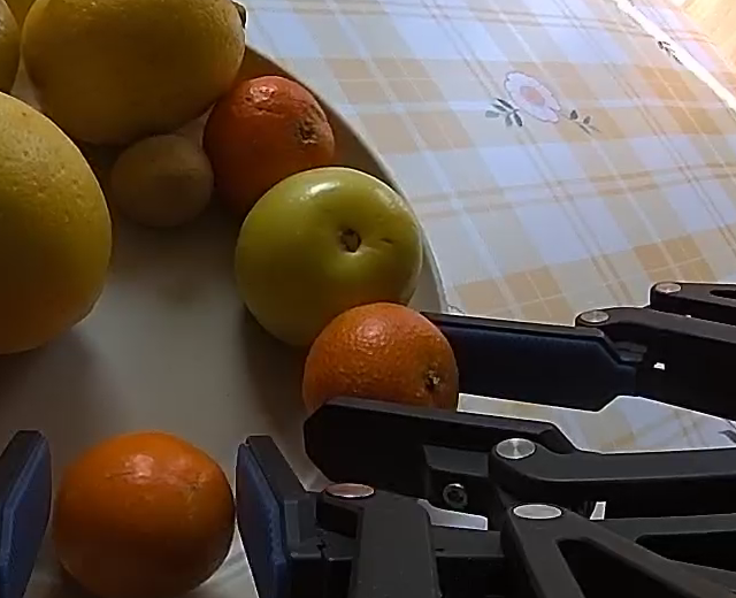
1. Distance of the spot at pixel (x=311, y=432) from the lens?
Looks like 179 mm.
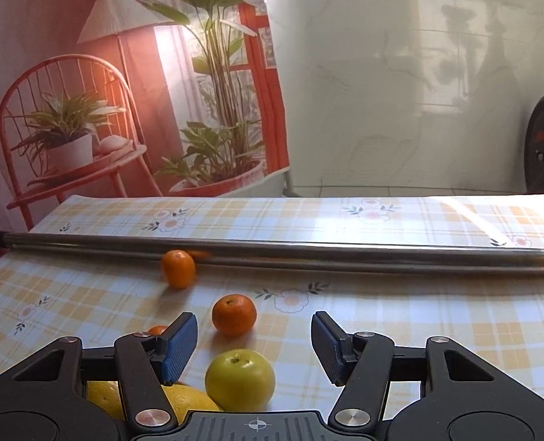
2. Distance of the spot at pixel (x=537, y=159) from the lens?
Looks like 939 mm.
